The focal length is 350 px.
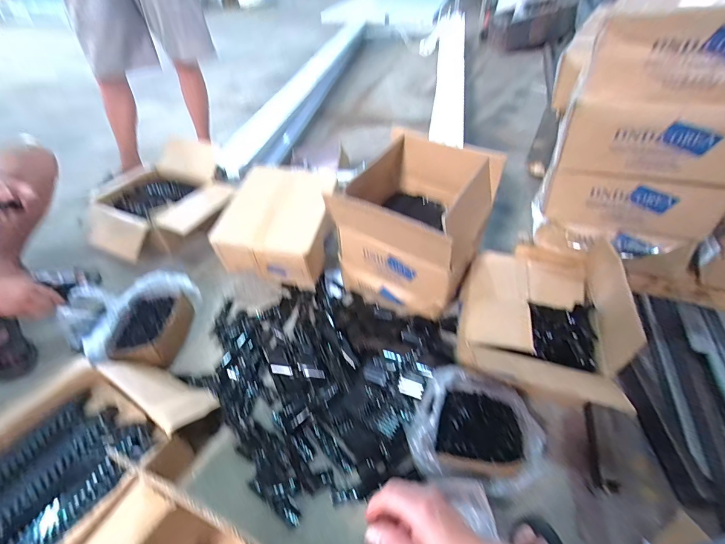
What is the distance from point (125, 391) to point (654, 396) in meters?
1.131

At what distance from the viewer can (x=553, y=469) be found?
0.691 meters

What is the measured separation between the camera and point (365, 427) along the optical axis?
73.9 cm

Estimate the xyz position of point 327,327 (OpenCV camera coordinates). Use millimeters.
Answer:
(-90, 145, 905)

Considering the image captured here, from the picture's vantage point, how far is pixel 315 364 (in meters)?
0.832

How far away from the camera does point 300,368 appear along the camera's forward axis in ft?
2.724

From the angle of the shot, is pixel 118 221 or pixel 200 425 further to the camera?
pixel 118 221

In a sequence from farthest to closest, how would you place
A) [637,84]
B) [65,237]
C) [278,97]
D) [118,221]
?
[278,97]
[65,237]
[118,221]
[637,84]

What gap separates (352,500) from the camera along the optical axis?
68.5 centimetres

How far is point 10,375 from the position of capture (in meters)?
0.926

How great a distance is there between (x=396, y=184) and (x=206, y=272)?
74.0cm

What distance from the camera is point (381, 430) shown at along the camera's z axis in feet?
2.399

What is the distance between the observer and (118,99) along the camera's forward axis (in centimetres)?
135.9

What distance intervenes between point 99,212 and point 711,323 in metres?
1.828

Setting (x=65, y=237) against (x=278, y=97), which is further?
(x=278, y=97)

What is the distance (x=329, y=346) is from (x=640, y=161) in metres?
0.746

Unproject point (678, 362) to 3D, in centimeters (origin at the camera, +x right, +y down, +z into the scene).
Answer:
(71.5, 20.5, 78.8)

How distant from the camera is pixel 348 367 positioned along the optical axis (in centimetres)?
81.8

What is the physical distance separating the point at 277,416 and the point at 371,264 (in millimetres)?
425

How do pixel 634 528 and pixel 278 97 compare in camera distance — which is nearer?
pixel 634 528

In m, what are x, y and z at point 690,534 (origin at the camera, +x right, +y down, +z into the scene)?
(0.574, 0.460, 0.611)

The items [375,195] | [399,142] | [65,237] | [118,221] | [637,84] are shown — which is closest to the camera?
[637,84]

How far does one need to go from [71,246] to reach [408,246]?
1.359 metres
